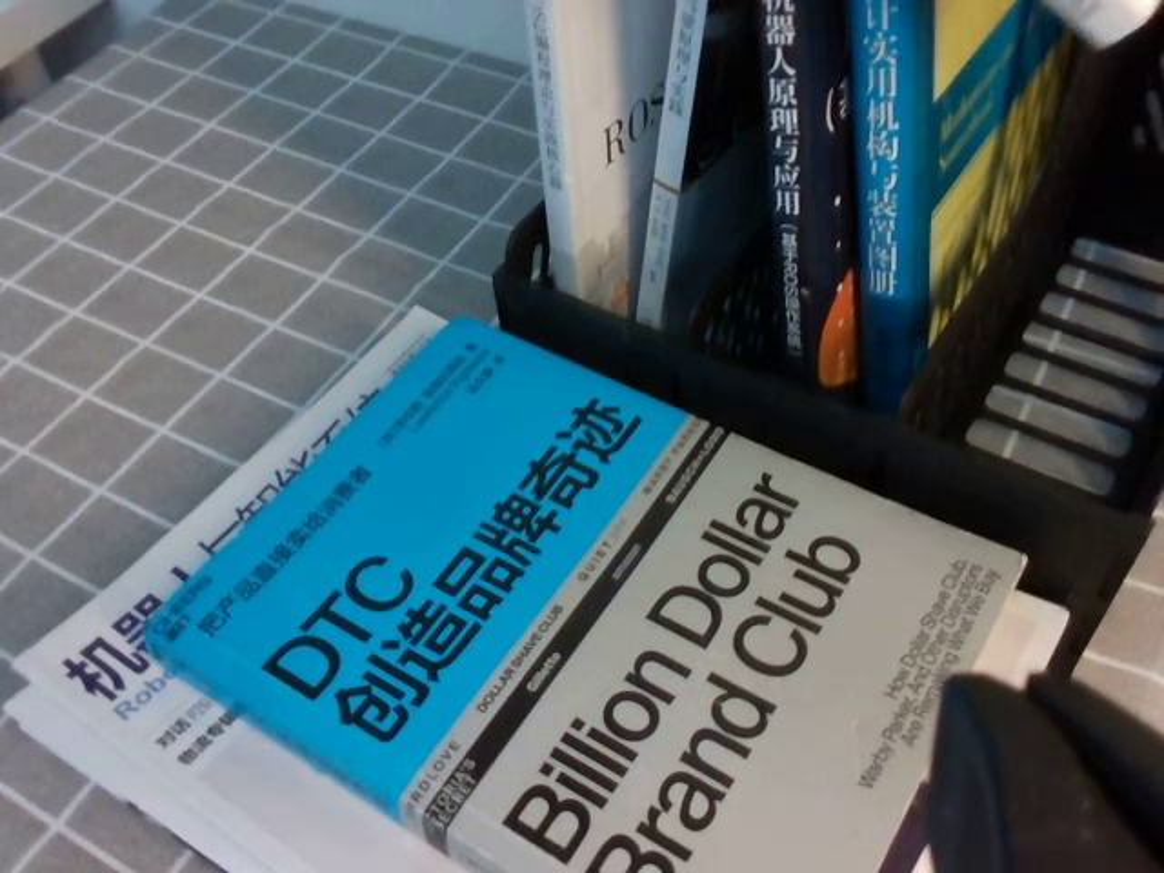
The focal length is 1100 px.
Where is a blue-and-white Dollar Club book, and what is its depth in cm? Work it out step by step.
Position in the image: (579, 628)
Opposite edges: (269, 507), (918, 785)
Span in pixels = sqrt((918 - 269)**2 + (785 - 507)**2) = 706 px
True span ~ 23.4 cm
Distance from the camera = focal length * true span / span in pixels = 1100 * 23.4 / 706 = 36.5 cm
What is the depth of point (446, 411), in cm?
41.9
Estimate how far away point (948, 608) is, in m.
0.35
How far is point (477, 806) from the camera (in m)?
0.32
